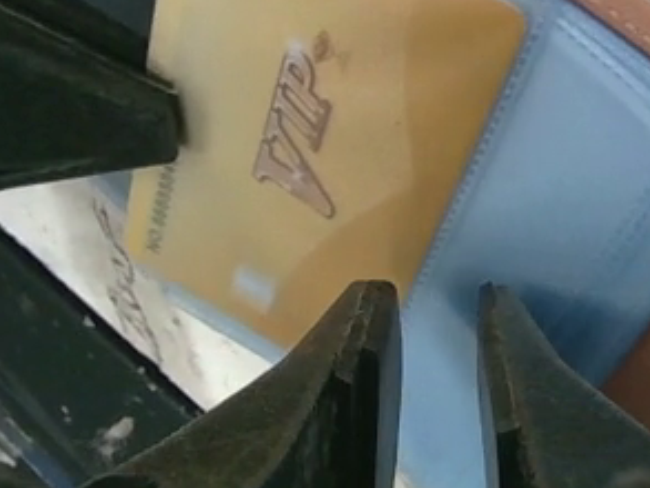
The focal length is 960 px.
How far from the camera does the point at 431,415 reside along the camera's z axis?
0.560 ft

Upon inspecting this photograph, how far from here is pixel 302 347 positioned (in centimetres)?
11.7

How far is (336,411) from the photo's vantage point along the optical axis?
98mm

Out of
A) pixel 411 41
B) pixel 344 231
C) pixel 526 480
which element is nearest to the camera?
pixel 526 480

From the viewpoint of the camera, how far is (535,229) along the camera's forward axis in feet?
0.459

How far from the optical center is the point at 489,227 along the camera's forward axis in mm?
145

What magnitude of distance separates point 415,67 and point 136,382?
13.5cm

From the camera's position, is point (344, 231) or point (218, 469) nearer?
point (218, 469)

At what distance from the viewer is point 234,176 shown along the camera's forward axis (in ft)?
0.543

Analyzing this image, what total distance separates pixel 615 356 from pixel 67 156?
0.092m

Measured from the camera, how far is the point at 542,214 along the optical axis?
13.8cm

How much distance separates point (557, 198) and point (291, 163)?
0.045 metres

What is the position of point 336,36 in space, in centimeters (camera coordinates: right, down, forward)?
(0.2, -3.1, 14.3)

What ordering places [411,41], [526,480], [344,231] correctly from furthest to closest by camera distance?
[344,231] > [411,41] > [526,480]

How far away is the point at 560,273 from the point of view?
0.139 m

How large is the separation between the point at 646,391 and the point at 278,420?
68mm

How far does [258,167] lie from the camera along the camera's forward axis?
162 millimetres

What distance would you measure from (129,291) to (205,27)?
9.5 cm

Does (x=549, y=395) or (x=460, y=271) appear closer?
(x=549, y=395)

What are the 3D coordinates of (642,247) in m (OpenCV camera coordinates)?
(0.044, 0.001, 0.129)

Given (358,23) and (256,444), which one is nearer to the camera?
(256,444)

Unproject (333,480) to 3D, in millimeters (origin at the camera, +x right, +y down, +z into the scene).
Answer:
(1, 21, 90)
